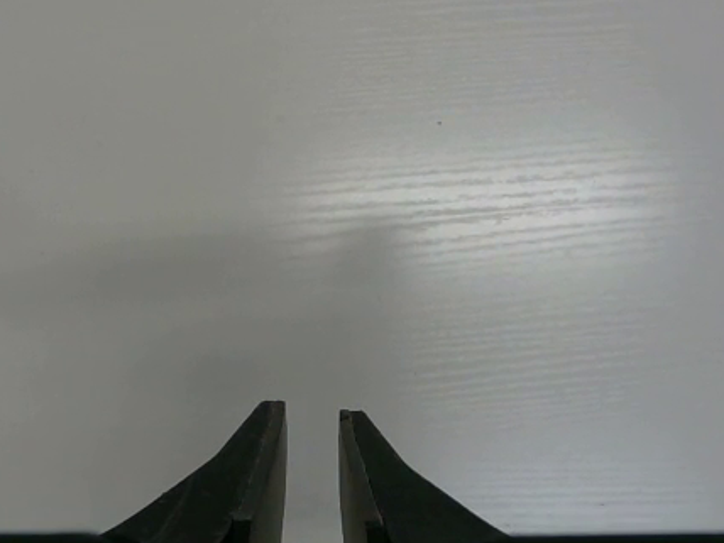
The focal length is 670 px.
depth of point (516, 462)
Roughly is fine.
~29 cm
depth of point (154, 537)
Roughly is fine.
~7 cm
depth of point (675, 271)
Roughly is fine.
~29 cm
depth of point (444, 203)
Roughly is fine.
~29 cm
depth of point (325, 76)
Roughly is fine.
~28 cm
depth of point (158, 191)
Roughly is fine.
~29 cm
